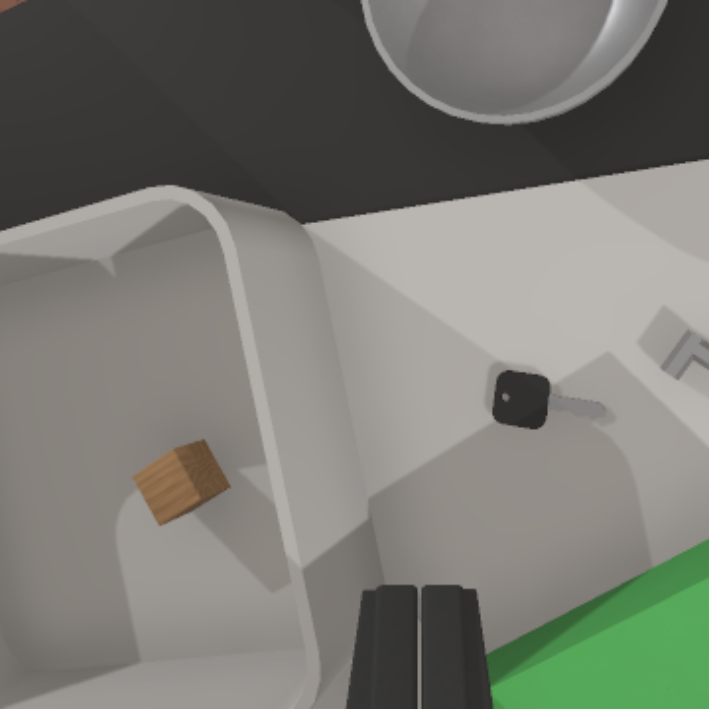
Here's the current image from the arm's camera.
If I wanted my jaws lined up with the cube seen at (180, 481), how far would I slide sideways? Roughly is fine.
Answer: 12 cm to the left.
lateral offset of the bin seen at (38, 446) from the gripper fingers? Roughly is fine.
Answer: 22 cm to the left.
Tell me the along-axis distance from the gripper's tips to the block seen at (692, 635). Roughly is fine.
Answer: ~11 cm.
